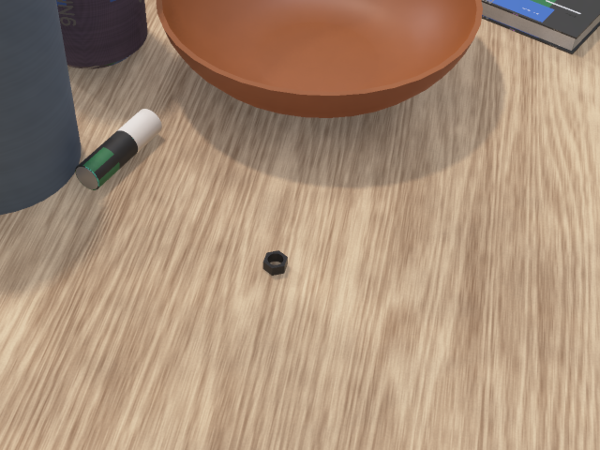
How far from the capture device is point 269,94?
46.4 centimetres

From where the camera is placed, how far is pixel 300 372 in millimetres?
402

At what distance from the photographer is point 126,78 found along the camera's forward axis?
53.5 centimetres

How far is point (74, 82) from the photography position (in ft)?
1.744

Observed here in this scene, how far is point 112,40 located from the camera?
20.67 inches

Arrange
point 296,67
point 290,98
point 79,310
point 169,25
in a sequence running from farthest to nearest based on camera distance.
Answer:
point 296,67 > point 169,25 > point 290,98 > point 79,310

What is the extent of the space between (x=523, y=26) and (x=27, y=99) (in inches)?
11.38

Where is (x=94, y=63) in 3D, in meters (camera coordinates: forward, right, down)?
(0.530, -0.109, -0.085)

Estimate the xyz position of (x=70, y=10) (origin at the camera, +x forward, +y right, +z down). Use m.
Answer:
(0.507, -0.116, -0.108)

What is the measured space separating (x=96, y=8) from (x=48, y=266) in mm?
146

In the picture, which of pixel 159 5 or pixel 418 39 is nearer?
pixel 159 5

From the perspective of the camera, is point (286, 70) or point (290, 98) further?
point (286, 70)

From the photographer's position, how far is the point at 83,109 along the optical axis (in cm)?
51.6

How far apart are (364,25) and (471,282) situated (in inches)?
7.59

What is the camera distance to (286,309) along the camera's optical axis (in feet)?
1.394

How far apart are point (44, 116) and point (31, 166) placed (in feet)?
0.081

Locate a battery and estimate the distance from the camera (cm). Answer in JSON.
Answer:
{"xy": [118, 149], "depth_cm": 47.5}

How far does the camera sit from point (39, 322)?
0.417 metres
